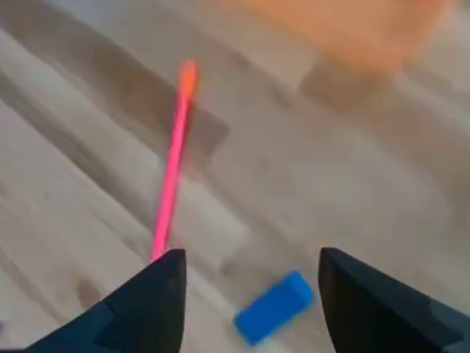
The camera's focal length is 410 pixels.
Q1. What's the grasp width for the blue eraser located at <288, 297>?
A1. Around 0.021 m, I'd say.

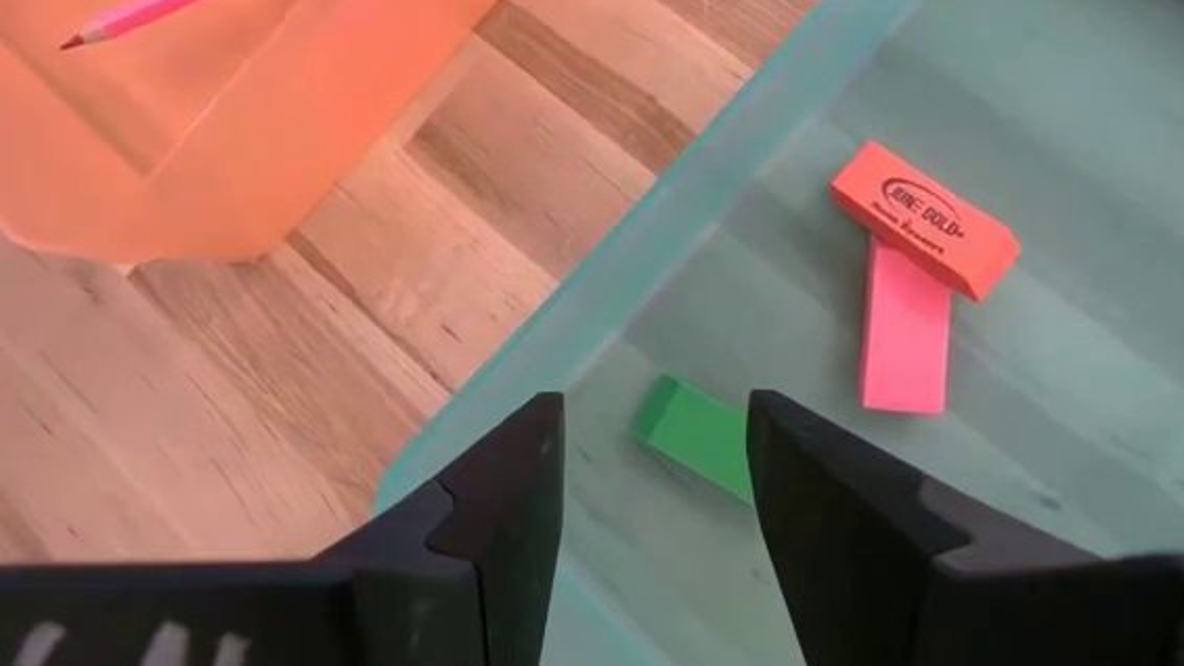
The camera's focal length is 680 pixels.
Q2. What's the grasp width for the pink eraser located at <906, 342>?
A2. Around 0.022 m, I'd say.

